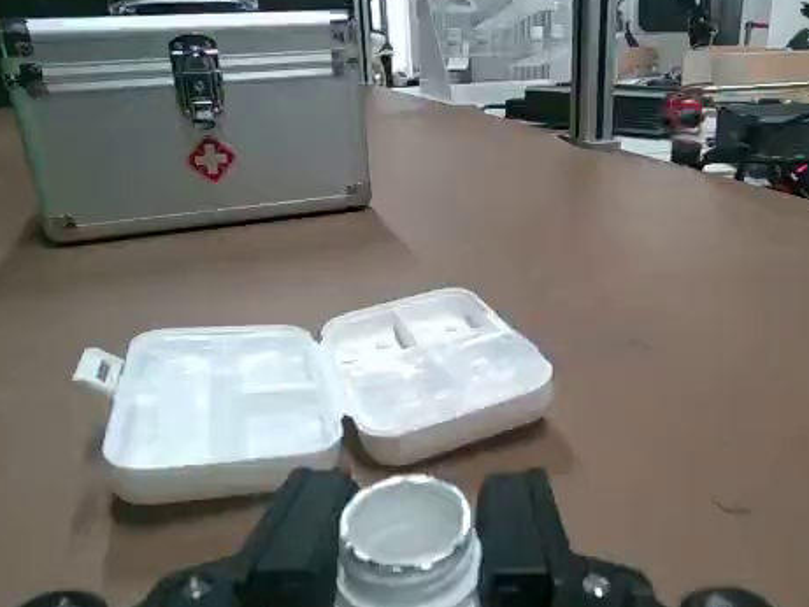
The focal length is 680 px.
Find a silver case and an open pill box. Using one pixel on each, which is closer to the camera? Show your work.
Silver case: at (107, 123), depth ≈ 48.0 cm
Open pill box: at (315, 388), depth ≈ 26.4 cm
Depths: 26.4 < 48.0
Closer: open pill box
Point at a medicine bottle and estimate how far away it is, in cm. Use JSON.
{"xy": [402, 571], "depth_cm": 11.4}
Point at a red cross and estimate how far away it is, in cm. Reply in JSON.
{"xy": [209, 158], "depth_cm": 51.3}
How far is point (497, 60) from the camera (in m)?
1.554
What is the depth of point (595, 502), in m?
0.217
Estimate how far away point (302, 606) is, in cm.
10.9
